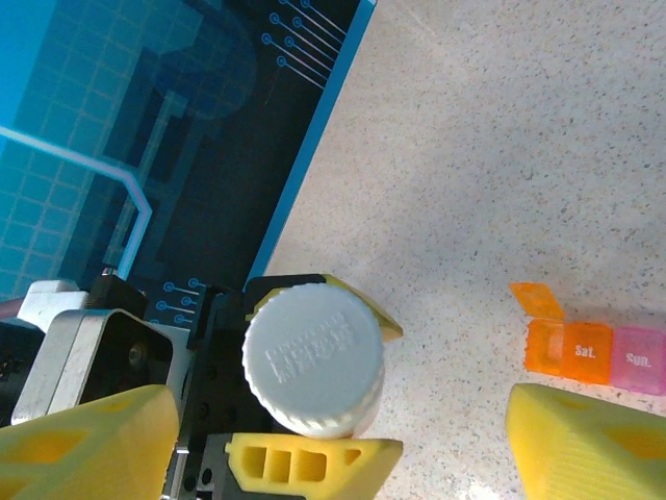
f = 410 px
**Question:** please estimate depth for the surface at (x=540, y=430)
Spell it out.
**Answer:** Eight centimetres.

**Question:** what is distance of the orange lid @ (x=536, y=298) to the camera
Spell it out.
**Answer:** Twenty-nine centimetres.

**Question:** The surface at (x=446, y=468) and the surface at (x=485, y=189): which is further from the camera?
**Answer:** The surface at (x=485, y=189).

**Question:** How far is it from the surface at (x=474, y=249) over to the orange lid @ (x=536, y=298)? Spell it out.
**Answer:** Eleven centimetres.

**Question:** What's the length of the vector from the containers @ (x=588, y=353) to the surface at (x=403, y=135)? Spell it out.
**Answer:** Thirty-five centimetres.

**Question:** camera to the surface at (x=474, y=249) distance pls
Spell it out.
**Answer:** Forty centimetres.

